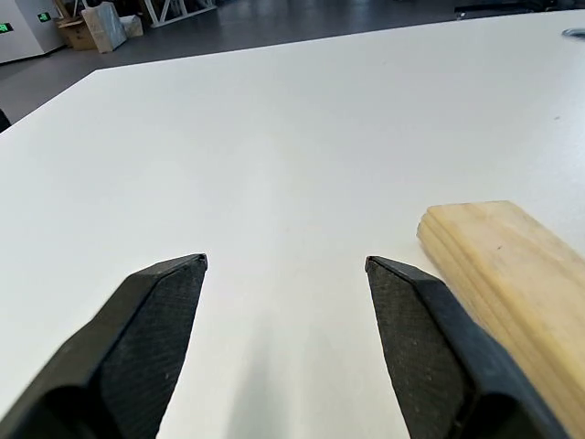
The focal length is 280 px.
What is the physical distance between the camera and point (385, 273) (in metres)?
0.086

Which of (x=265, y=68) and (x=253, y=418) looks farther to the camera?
(x=265, y=68)

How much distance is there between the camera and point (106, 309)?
6.0cm

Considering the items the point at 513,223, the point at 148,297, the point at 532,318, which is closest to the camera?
the point at 148,297

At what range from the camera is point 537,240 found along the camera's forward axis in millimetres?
117

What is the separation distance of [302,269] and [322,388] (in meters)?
0.056

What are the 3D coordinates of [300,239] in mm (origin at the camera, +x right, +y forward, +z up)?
(4, 157, 0)

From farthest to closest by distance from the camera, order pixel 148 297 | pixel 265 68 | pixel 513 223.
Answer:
pixel 265 68
pixel 513 223
pixel 148 297

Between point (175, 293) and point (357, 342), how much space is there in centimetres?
7.4

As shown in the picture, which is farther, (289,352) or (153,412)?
(289,352)

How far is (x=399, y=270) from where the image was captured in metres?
0.080

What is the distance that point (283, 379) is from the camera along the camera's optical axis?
108 millimetres

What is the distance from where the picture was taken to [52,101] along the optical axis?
1.287ft

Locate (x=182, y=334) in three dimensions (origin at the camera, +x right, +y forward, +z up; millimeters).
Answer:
(-32, 82, -28)

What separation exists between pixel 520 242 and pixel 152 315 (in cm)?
14.0

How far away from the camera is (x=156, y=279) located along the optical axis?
2.73 inches

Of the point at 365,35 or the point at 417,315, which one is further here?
the point at 365,35

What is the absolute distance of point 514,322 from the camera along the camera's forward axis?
9.7 centimetres

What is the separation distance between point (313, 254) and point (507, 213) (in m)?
0.093

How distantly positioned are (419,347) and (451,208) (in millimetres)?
96

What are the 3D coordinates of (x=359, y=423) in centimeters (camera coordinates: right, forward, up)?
(2.3, 9.5, -6.3)

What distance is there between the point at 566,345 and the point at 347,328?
0.070 meters

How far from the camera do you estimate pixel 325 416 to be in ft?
0.322
